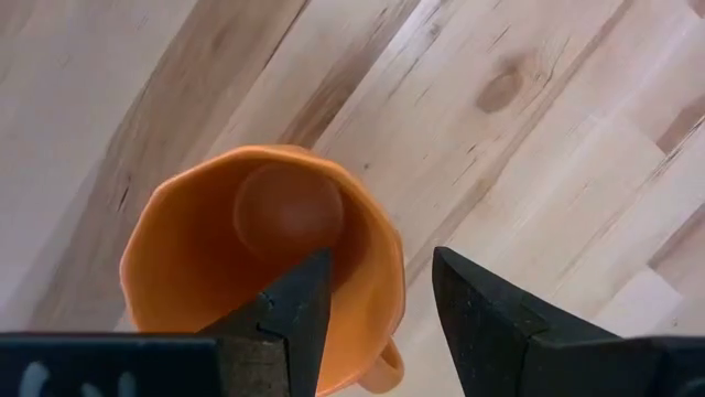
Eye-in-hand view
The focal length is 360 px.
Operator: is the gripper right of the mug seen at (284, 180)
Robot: Yep
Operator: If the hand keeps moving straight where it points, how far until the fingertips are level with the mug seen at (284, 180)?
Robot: 8.6 cm
